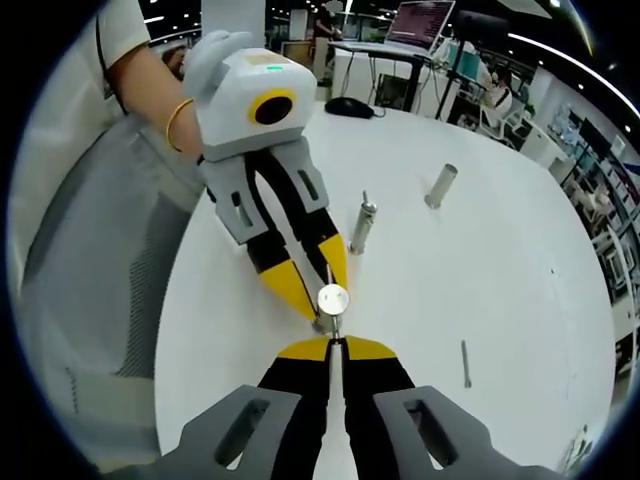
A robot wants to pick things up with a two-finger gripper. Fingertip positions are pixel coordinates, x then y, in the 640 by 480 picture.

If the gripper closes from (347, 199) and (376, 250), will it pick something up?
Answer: Yes

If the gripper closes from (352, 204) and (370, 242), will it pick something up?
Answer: Yes

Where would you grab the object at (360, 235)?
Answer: [[342, 196], [377, 254]]

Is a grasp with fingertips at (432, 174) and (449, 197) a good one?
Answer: Yes

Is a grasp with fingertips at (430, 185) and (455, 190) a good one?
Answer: Yes

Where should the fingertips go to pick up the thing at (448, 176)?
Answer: [[422, 180], [460, 190]]

